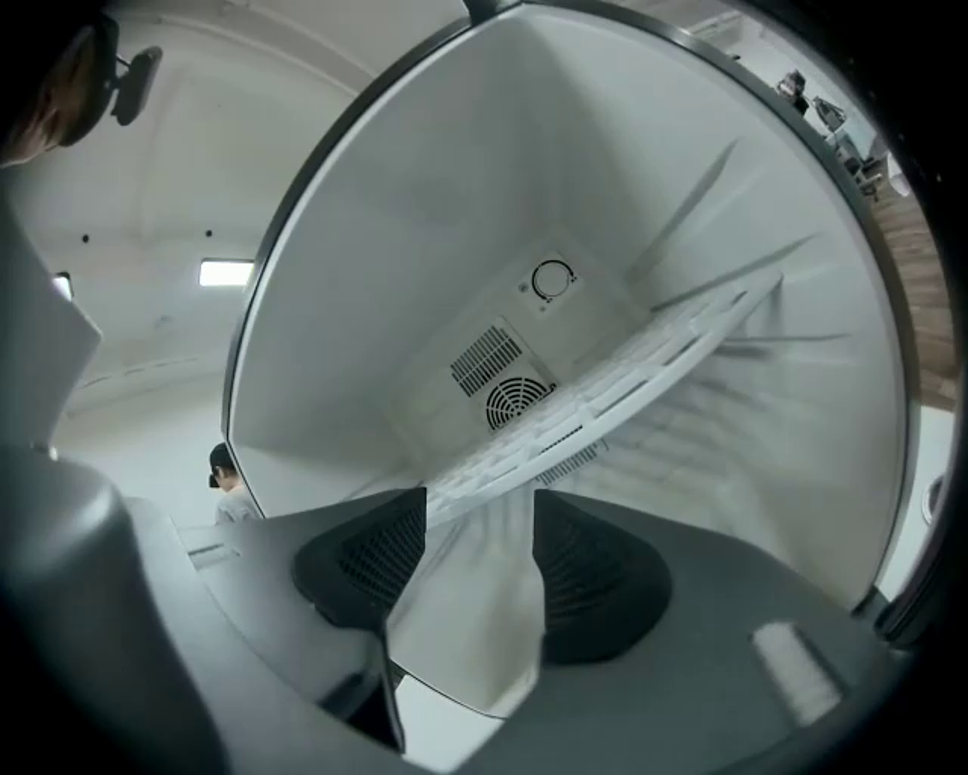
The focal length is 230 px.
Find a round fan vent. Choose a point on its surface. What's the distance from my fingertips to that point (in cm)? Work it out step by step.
Where the fingertips would meet: at (468, 490), depth ≈ 10.7 cm
Round fan vent: at (519, 400), depth ≈ 24.9 cm
Ahead = object depth − fingertip depth = 24.9 − 10.7 = 14.2 cm
Right of the fingertips ≈ 4.8 cm
Down from the fingertips ≈ -3.4 cm
Straight-line distance = √(ahead² + right² + down²) = √(14.2² + 4.8² + (-3.4)²) = 15.4 cm
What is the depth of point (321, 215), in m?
0.081
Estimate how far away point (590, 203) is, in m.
0.139
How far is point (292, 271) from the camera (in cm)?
9.4
